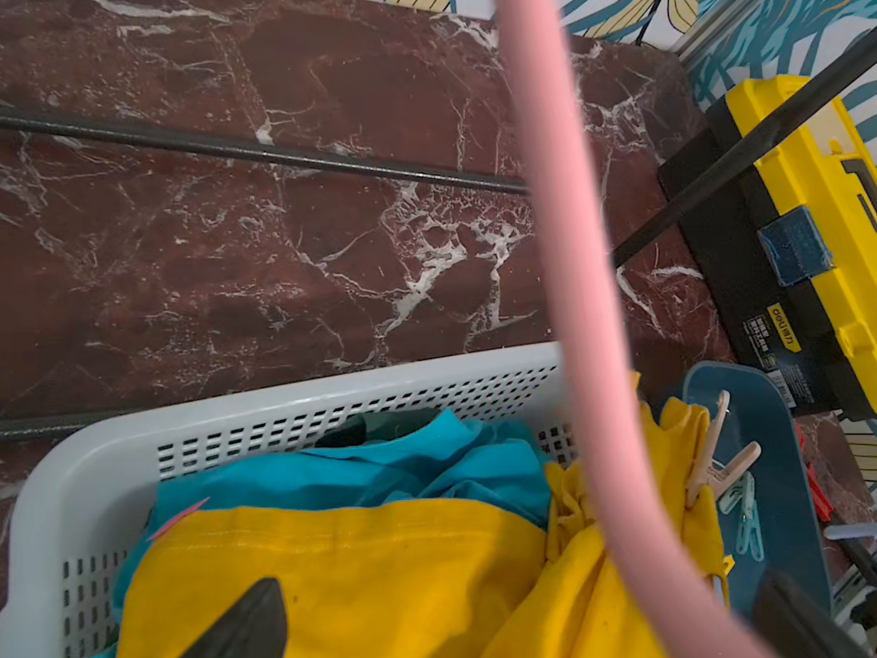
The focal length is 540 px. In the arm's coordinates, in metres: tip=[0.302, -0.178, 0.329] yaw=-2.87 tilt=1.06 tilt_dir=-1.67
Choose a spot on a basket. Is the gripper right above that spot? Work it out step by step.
Basket: at (86, 495)
Where the gripper would land: (244, 591)
Error right in the picture ≈ -0.085 m
Error up in the picture ≈ 0.036 m
Picture right, in the arm's axes = (cos(yaw), sin(yaw)) = (cos(-2.87), sin(-2.87)) = (-0.963, -0.268)
Picture up, in the arm's axes = (-sin(yaw), cos(yaw)) = (0.268, -0.963)
Move = error right × picture right + error up × picture up = -0.085 × (-0.963, -0.268) + 0.036 × (0.268, -0.963) = (0.092, -0.012) m
Goal = tip + move = (0.302, -0.178) + (0.092, -0.012) = (0.394, -0.190) m
Distance to move = √(0.092² + (-0.012)²) = 0.093 m
Lined up (within 0.02 m)? 0.093 ≥ 0.02, so no
